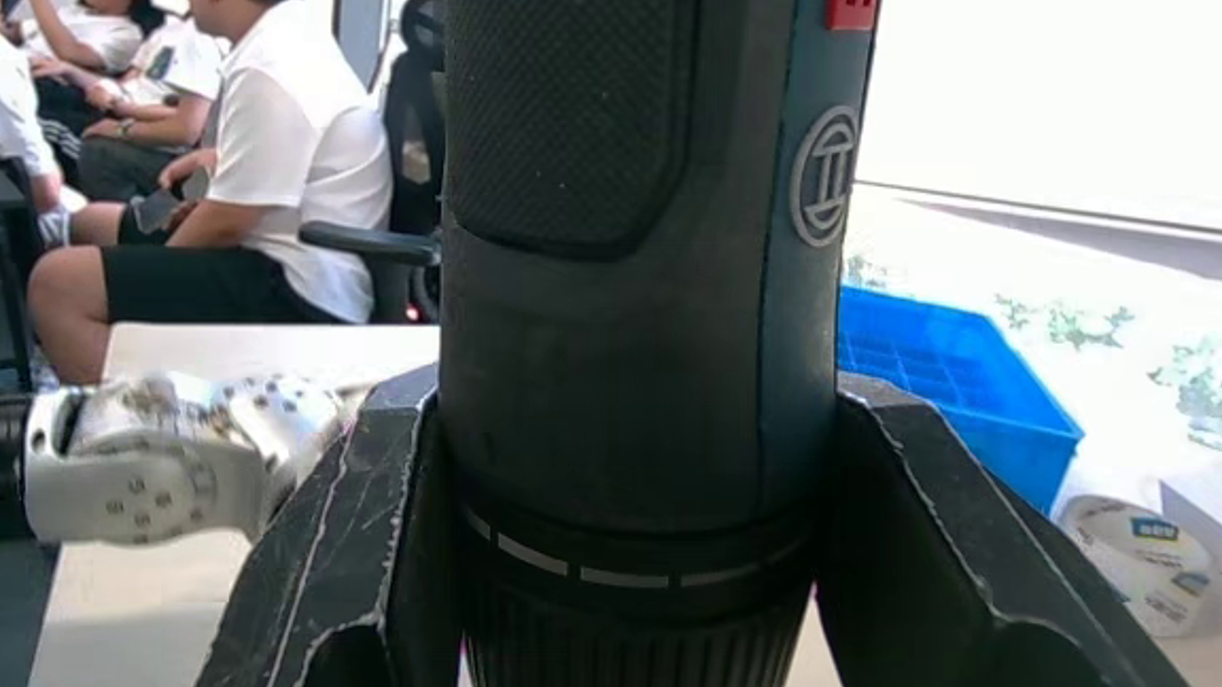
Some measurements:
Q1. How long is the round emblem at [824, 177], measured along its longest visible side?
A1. about 0.4 in

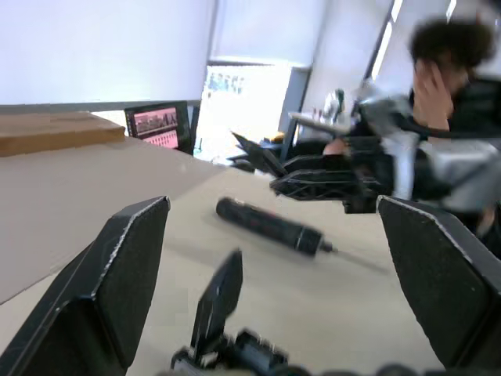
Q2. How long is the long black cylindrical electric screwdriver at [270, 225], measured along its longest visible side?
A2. about 7.5 in

